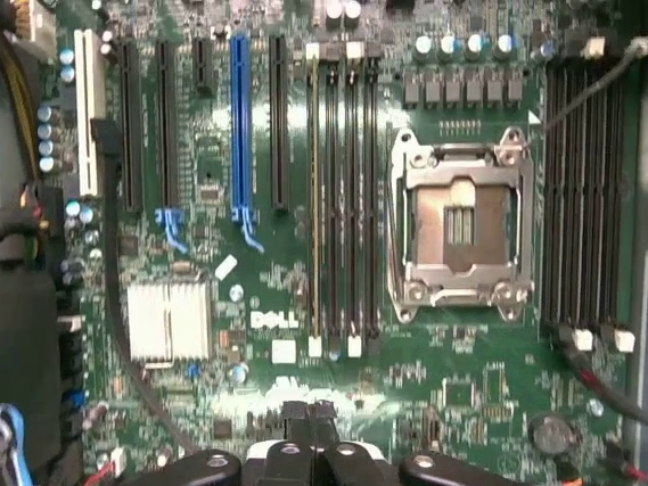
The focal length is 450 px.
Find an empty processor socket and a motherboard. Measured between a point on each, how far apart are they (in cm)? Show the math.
Empty processor socket: pixel (457, 221), depth ≈ 23.8 cm
Motherboard: pixel (262, 376), depth ≈ 25.4 cm
Offset across the image ≈ 13.5 cm
Depth offset = 25.4 - 23.8 = 1.6 cm
Distance = √(offset across the image² + depth offset²) = √(13.5² + 1.6²) = 13.6 cm
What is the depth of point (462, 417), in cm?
24.9
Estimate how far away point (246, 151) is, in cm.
24.1
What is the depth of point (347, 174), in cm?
24.1
